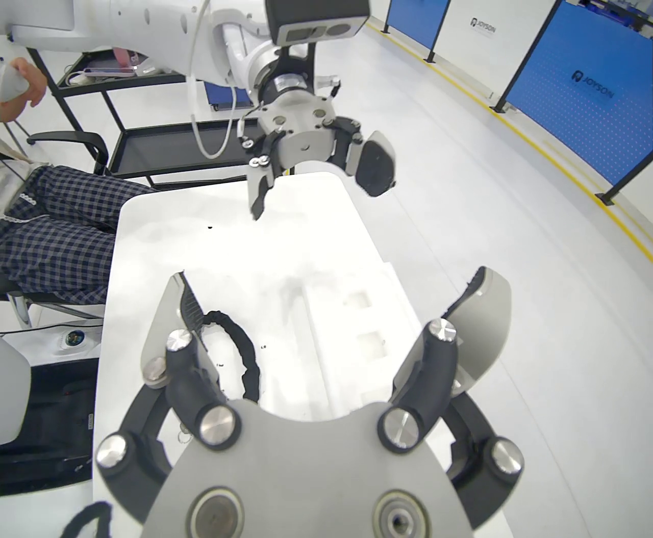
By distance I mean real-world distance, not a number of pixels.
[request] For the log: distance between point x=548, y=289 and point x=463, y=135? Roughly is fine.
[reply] 1.5 metres
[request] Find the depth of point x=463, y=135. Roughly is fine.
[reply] 2.1 metres
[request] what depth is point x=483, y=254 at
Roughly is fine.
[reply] 1.4 metres
